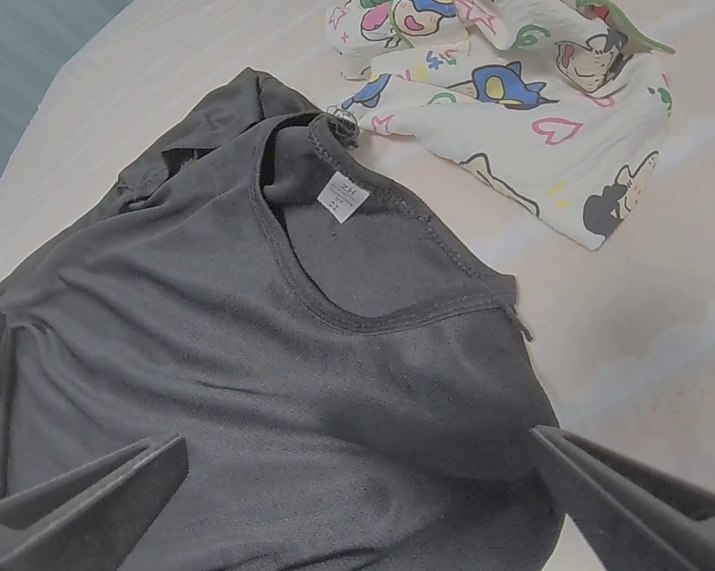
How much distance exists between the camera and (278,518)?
14.7 cm

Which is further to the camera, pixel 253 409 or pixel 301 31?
pixel 301 31

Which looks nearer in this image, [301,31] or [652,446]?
[652,446]

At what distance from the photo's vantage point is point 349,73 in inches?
9.28

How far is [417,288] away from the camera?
16.9cm

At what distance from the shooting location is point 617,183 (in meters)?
0.140

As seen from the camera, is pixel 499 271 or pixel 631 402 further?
pixel 499 271

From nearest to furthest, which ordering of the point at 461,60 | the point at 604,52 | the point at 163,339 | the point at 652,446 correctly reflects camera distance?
the point at 652,446 < the point at 604,52 < the point at 461,60 < the point at 163,339

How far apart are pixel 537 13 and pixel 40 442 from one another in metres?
0.444

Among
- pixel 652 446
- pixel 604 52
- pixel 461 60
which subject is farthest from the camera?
pixel 461 60

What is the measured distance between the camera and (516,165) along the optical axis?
0.152 meters

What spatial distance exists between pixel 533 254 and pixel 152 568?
0.247 metres

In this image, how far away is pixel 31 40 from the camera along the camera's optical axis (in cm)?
104.6

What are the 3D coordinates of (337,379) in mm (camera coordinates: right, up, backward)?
(-9, -42, -165)

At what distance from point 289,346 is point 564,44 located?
0.203 meters

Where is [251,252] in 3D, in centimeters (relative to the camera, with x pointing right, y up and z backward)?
(-6.2, 1.9, -21.4)

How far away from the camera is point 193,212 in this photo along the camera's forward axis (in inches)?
9.77

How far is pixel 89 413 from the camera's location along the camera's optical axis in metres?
0.226

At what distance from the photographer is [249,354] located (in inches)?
7.50

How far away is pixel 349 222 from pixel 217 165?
0.115 meters

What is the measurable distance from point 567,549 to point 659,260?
0.117m

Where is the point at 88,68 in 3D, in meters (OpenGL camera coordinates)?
(-0.664, 0.523, -0.695)

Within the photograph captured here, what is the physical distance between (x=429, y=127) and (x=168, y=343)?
0.197 m
